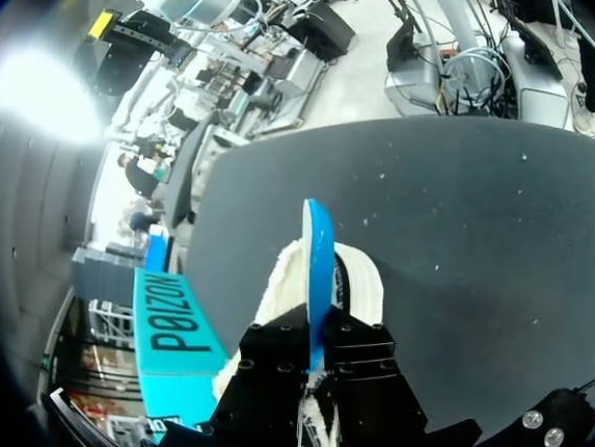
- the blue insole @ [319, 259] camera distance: 103 millimetres
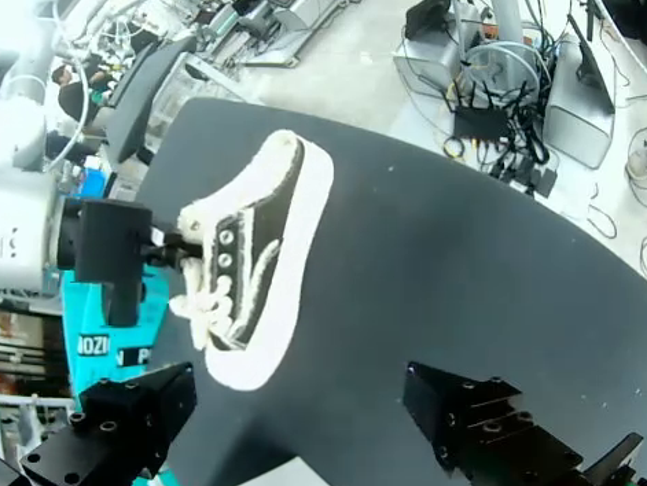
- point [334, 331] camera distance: 286 millimetres
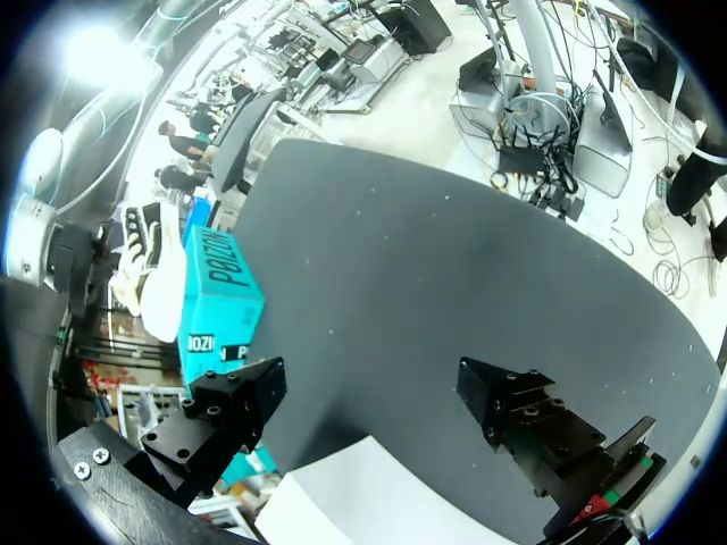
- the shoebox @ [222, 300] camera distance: 414 millimetres
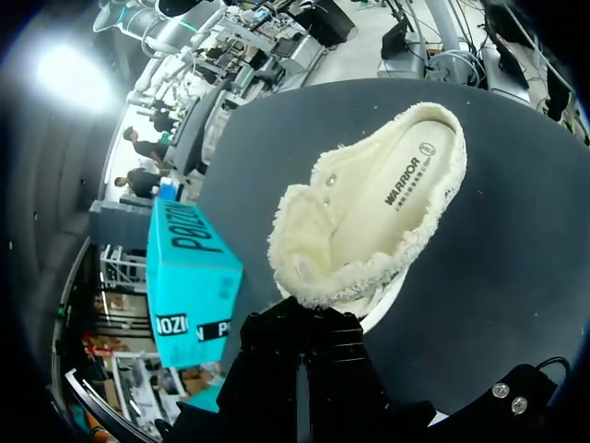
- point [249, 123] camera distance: 447 millimetres
